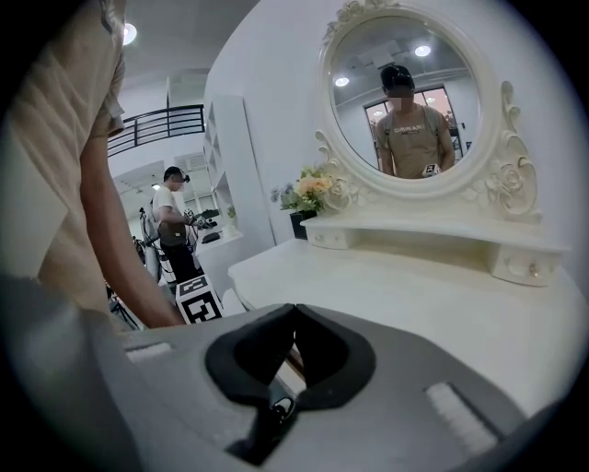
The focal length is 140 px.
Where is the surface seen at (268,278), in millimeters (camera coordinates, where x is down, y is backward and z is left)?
(129, -387, 78)

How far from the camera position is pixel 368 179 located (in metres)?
0.399

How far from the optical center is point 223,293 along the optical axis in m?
0.983

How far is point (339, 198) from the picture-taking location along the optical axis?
50.6 centimetres

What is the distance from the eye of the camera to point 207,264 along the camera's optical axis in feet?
2.980

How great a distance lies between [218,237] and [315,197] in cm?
103.7

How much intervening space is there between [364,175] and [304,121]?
39.8 centimetres

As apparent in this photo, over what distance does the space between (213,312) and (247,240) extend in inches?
35.94

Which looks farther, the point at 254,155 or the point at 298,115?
the point at 254,155

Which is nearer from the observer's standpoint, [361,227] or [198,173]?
[361,227]

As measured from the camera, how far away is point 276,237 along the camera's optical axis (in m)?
1.179

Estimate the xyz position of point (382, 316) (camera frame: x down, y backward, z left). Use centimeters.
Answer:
(13.6, -18.9, -14.4)

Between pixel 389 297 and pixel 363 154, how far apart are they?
0.431 metres

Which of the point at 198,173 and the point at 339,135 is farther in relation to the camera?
the point at 198,173

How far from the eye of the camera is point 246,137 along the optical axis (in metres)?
0.966

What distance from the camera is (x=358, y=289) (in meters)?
0.267

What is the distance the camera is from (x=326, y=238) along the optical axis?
47.2cm

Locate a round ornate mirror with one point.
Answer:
(405, 92)
